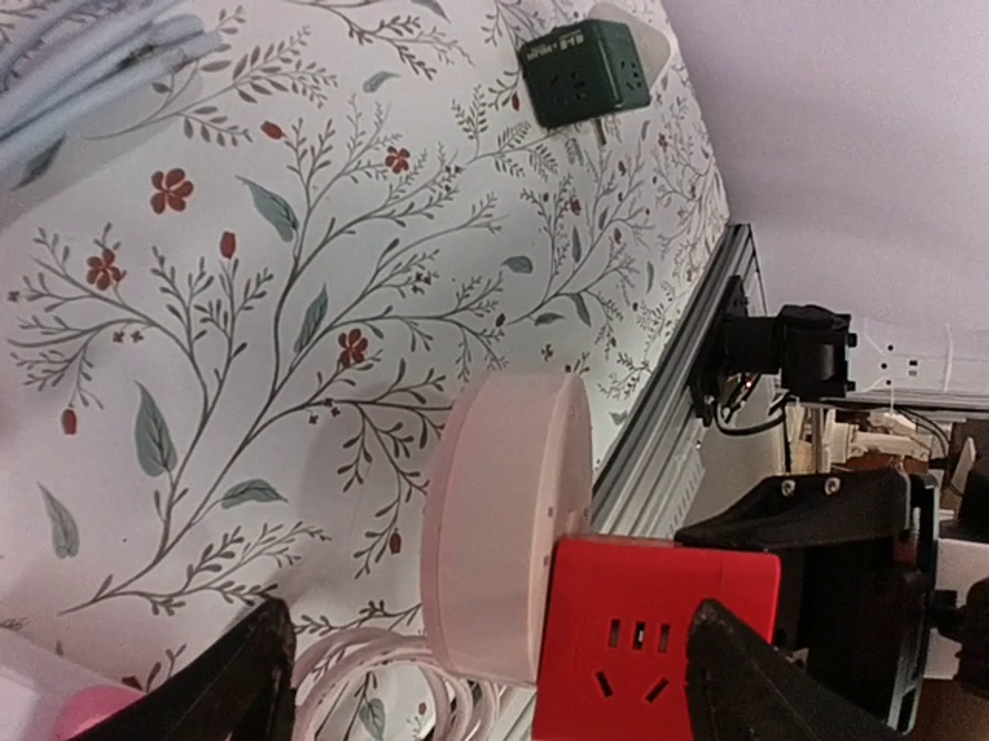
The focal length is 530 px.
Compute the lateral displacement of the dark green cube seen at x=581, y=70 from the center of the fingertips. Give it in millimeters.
51 millimeters right
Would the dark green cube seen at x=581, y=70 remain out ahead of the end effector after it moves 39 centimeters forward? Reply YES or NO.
NO
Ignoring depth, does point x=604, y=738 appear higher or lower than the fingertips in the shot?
Lower
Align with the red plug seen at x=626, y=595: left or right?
Right
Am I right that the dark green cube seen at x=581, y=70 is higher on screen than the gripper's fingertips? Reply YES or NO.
YES
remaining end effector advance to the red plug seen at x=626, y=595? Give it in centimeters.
2.3 centimeters
